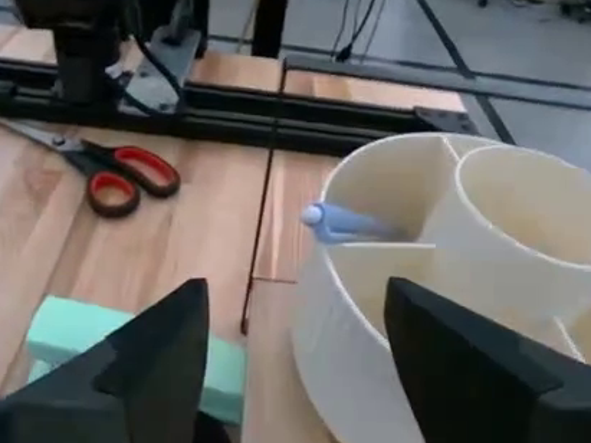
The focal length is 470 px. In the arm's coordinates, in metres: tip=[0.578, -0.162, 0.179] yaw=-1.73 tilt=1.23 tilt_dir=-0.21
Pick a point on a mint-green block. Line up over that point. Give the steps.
Mint-green block: at (81, 327)
Spot straight below the gripper: below the image
Offset right in the image: about -0.080 m
Offset up in the image: about 0.068 m
Image right, in the arm's axes = (cos(yaw), sin(yaw)) = (cos(-1.73), sin(-1.73)) = (-0.159, -0.987)
Image up, in the arm's axes = (-sin(yaw), cos(yaw)) = (0.987, -0.159)
Move = offset right * image right + offset up * image up = -0.080 * (-0.159, -0.987) + 0.068 * (0.987, -0.159) = (0.080, 0.068) m
Goal = tip + move = (0.578, -0.162) + (0.080, 0.068) = (0.658, -0.094) m
Length of the move = sqrt(0.080^2 + 0.068^2) = 0.105 m
Lined up to begin with (within 0.02 m)? 0.105 >= 0.02, so no
